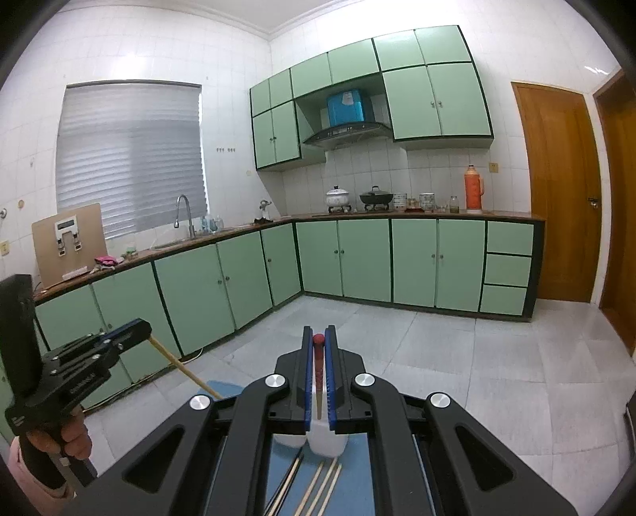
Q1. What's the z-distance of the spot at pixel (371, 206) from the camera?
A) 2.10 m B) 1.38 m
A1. A

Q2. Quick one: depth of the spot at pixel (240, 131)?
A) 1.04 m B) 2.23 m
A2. B

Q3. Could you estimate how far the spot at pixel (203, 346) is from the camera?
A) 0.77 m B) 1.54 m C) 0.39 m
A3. B

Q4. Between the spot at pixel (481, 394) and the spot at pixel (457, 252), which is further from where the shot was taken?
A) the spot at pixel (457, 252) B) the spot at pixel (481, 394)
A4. A

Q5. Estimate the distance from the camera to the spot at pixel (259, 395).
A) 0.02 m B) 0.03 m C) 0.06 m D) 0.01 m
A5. C

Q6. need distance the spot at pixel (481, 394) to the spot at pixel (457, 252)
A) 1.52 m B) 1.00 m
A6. B

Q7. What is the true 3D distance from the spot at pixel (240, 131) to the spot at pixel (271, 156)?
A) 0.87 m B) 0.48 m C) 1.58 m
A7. B

